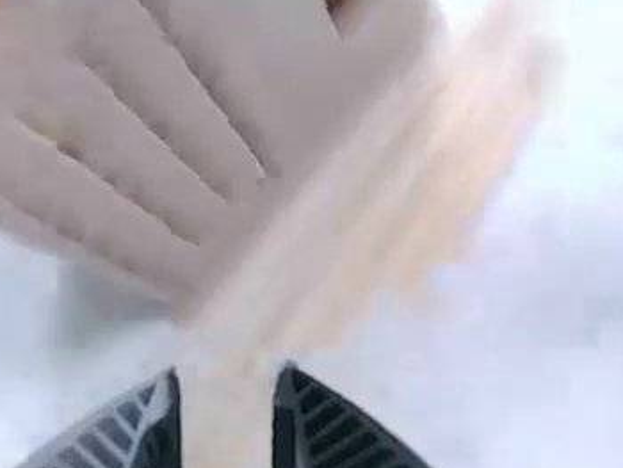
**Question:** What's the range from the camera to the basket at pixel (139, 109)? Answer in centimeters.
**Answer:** Approximately 18.1cm.

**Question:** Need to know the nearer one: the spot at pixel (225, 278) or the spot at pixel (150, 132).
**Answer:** The spot at pixel (150, 132).

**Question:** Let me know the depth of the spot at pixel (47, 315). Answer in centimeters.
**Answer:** Approximately 28.3cm.

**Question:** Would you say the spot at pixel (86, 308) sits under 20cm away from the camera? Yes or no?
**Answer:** No.

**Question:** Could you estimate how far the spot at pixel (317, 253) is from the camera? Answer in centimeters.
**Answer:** Approximately 26.3cm.

